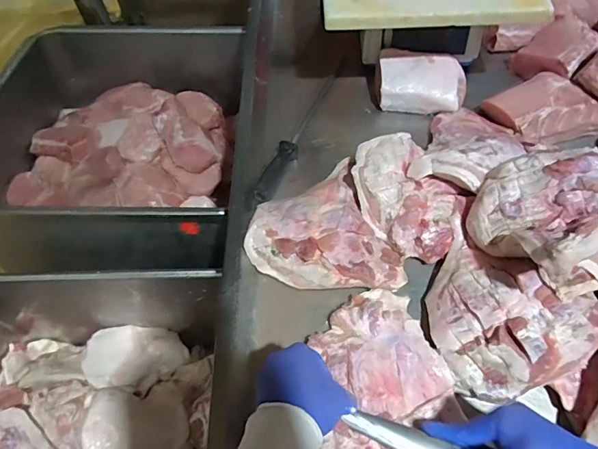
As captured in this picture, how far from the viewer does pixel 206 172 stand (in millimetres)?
1133

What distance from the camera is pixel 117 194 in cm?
110.5

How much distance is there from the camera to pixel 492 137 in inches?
27.51

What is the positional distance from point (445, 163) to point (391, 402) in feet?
1.125

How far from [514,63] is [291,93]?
1.491 ft

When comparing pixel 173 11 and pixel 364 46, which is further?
pixel 173 11

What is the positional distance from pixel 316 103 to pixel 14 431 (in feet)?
2.818

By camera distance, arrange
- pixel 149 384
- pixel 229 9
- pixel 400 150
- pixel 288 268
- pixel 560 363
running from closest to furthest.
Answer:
pixel 560 363
pixel 288 268
pixel 400 150
pixel 149 384
pixel 229 9

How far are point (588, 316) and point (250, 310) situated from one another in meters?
0.422

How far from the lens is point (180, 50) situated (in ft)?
4.336

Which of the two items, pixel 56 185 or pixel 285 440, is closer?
pixel 285 440

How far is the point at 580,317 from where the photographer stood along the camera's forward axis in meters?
0.510

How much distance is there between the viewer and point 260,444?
36.1 cm

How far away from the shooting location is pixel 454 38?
0.861 meters

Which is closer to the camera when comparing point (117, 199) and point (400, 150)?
point (400, 150)

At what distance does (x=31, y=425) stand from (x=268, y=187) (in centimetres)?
67.4

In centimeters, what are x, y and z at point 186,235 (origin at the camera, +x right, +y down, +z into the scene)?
(-22.9, 2.3, 88.7)

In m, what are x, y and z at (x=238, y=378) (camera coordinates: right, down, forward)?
(-0.077, 0.196, 0.558)

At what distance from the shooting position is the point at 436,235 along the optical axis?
637mm

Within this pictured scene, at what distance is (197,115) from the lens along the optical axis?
121.1cm

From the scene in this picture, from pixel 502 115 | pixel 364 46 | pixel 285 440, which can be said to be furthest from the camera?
pixel 364 46

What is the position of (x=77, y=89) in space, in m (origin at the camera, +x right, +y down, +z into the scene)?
(-0.698, -0.425, 1.377)

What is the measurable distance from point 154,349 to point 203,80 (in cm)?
82.6
